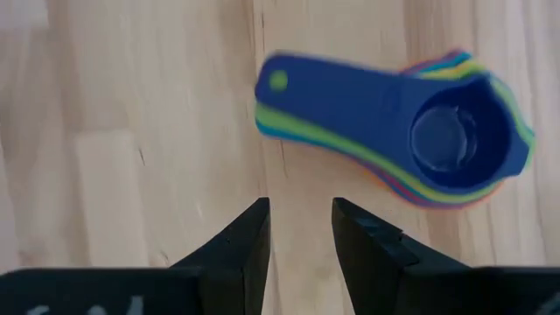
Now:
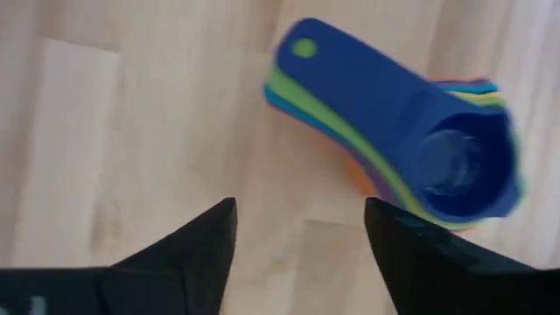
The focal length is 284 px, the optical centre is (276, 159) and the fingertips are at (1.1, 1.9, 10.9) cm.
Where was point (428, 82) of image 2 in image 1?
[398, 75]
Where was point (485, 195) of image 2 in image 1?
[493, 158]
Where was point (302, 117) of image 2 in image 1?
[294, 140]
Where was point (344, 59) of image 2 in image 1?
[315, 79]
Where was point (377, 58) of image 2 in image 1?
[344, 70]
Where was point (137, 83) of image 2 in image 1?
[152, 147]
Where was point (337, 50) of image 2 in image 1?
[306, 74]
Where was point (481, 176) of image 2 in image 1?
[482, 142]
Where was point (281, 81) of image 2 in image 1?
[267, 114]
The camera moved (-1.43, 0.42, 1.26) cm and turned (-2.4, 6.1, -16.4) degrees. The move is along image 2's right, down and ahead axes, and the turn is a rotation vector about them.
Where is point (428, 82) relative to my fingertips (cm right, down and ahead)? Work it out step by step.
Match in image 1: (398, 75)
Lens distortion: small
Corrected for the turn = (398, 75) rotated by (2.4, -6.1, 16.4) degrees = (385, 99)
Disparity in x = 385 - 428 = -43 px
Pixels from centre = 385 - 276 = 109 px
Depth = (focal length * move right - pixels from centre * move ahead) / disparity = (284 * (-1.43) - 109 * 1.26) / (-43) = (-406.12 - 137.34) / (-43) = -543.46 / (-43) = 12.6 cm
Right of the camera = (x - centre x) * depth / focal length = (428 - 276) * 12.6 / 284 = 6.7 cm
Down from the camera = (y - centre y) * depth / focal length = (82 - 159) * 12.6 / 284 = -3.4 cm
Offset = (right, down, depth) - fingertips = (6.7, -3.4, 12.6) - (1.1, 1.9, 10.9) = (5.6, -5.3, 1.7) cm
Between the fingers? no
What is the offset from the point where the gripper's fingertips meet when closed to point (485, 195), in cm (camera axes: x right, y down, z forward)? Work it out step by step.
Match in image 1: (493, 158)
Lens distortion: small
Corrected for the turn = (493, 158) rotated by (2.4, -6.1, 16.4) degrees = (442, 200)
Disparity in x = 442 - 485 = -43 px
Pixels from centre = 442 - 276 = 166 px
Depth = (focal length * move right - pixels from centre * move ahead) / disparity = (284 * (-1.43) - 166 * 1.26) / (-43) = (-406.12 - 209.16) / (-43) = -615.28 / (-43) = 14.3 cm
Right of the camera: about 10.7 cm
Down from the camera: about 1.8 cm
Offset = (right, down, depth) - fingertips = (10.7, 1.8, 14.3) - (1.1, 1.9, 10.9) = (9.6, -0.1, 3.4) cm
Between the fingers? no
